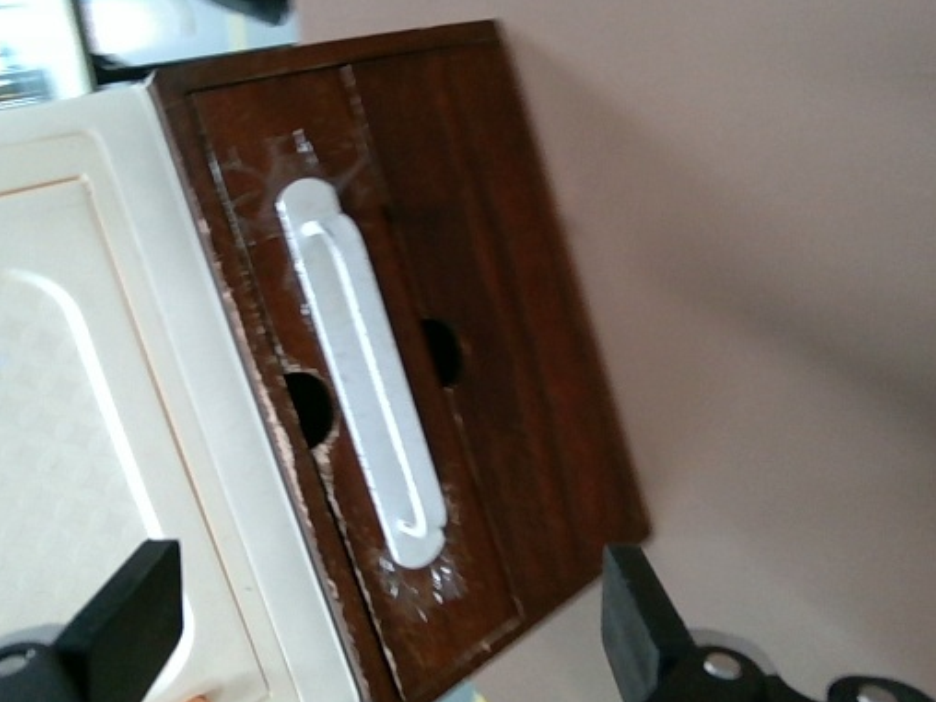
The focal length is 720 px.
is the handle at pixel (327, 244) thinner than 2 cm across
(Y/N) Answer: N
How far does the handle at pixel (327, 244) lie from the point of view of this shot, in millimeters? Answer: Looks like 356 mm.
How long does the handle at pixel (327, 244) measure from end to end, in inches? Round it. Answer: About 8 in, I think.
